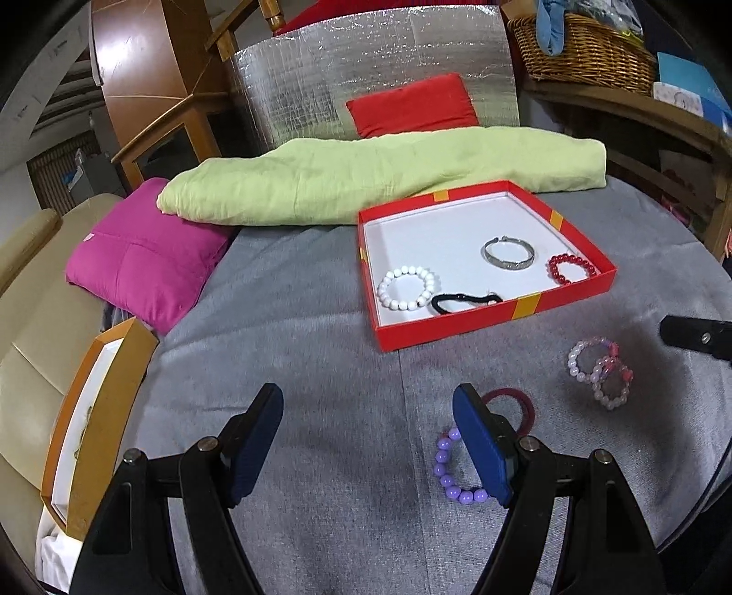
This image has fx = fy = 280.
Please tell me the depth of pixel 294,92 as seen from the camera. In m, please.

Somewhere near 0.743 meters.

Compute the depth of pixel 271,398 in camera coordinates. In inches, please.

Pixel 271,398 sits about 4.0 inches away.

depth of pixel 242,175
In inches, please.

Around 16.1 inches.

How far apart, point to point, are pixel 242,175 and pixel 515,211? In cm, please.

About 45.2 centimeters, straight-line.

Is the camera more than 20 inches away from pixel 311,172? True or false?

False

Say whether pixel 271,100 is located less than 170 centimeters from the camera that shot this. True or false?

True

